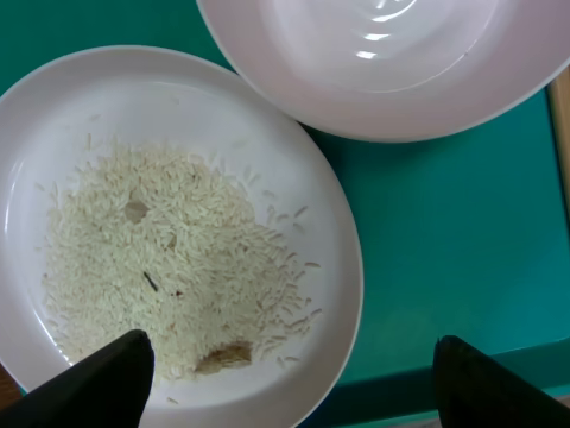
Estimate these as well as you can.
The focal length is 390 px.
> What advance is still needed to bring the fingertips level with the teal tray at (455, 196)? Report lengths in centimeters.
7.6 centimeters
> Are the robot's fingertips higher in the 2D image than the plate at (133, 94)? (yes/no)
No
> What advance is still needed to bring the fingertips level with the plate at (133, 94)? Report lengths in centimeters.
9.3 centimeters
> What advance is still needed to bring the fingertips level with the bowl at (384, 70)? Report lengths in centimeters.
9.0 centimeters
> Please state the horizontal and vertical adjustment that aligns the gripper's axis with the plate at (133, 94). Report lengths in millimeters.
Left by 66 millimeters, then up by 47 millimeters
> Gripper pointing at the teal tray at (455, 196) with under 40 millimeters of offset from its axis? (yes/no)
No
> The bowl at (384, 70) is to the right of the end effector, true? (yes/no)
Yes
